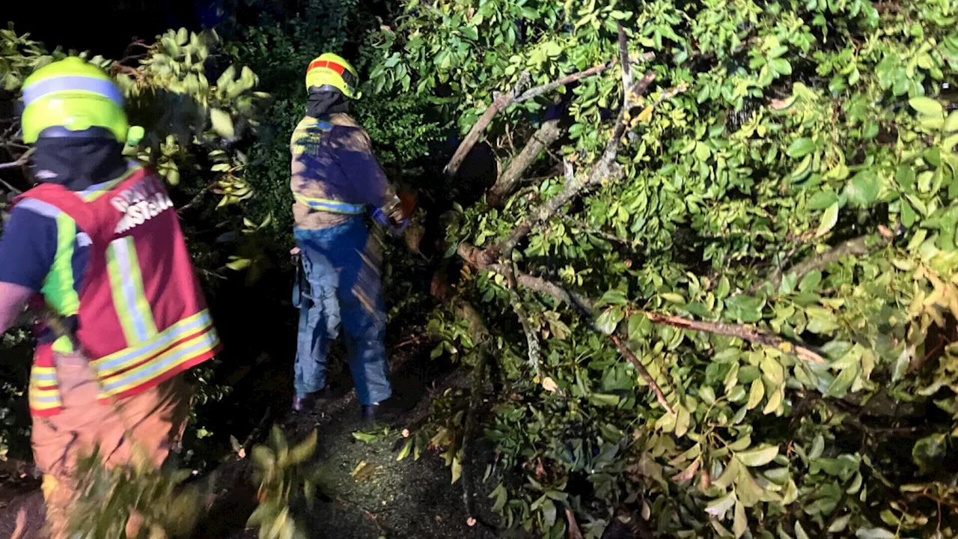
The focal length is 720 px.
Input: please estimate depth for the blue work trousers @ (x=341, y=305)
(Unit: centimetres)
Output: Roughly 332.1 centimetres.
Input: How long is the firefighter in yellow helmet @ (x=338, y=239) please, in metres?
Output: Roughly 1.641 metres.
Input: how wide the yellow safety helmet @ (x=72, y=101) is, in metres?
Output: Roughly 0.237 metres.
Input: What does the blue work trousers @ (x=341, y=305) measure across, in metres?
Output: Roughly 0.373 metres.
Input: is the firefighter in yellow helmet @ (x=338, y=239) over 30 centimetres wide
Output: Yes.
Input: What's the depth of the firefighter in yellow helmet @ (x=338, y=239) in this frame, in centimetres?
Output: Roughly 321.0 centimetres.
